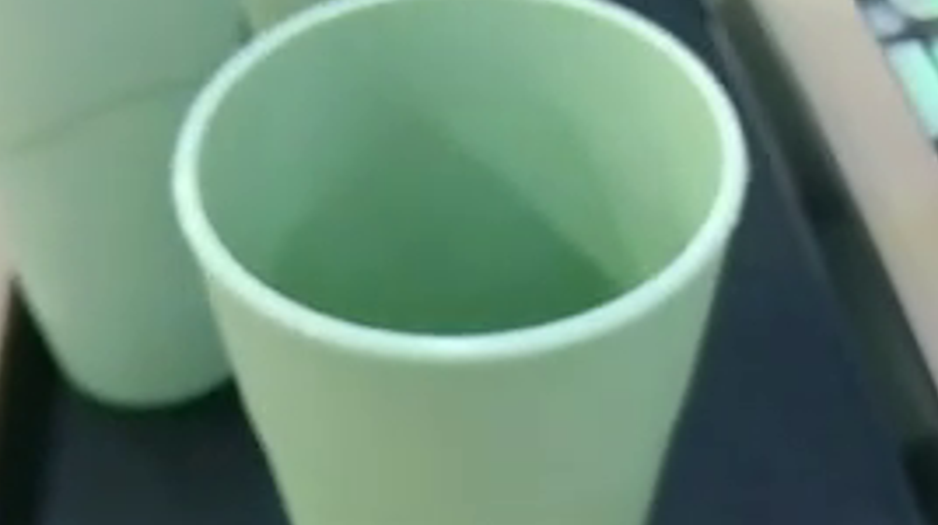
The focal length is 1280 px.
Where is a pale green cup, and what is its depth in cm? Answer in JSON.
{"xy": [460, 194], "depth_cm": 24.7}
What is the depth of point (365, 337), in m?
0.168
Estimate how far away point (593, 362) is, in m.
0.172
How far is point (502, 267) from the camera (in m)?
0.259
